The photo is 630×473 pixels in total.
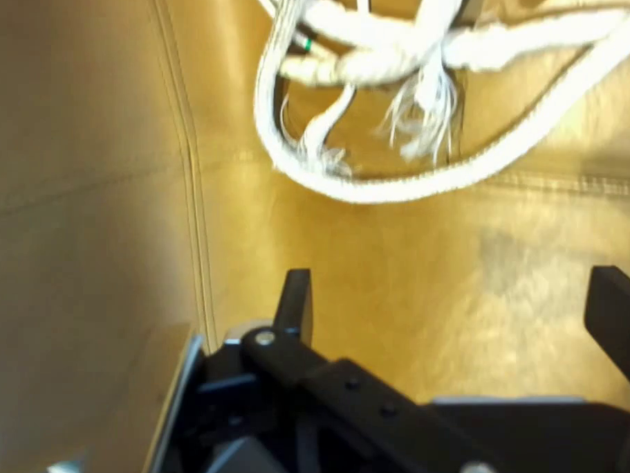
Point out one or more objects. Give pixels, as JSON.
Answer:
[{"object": "rope", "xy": [395, 190]}]

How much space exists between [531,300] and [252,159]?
226 mm

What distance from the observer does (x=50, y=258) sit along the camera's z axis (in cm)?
36.0

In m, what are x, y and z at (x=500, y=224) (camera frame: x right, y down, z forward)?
(0.117, -0.007, 0.312)

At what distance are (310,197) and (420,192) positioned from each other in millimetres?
89

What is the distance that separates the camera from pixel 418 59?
0.963ft

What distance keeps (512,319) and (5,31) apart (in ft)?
1.16

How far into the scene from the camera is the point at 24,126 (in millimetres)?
328

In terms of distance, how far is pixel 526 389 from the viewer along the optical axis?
1.133 ft

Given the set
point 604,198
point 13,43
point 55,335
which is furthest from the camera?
point 55,335

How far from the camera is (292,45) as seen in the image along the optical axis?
0.33 metres

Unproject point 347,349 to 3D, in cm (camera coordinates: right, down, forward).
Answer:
(2.7, 9.3, 41.9)

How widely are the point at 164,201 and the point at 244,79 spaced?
0.368 feet

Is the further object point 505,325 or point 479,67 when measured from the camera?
point 505,325

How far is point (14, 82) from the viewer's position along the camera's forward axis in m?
0.32

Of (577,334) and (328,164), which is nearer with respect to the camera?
(577,334)

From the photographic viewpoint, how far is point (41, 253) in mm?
355

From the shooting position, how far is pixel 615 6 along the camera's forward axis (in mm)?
236
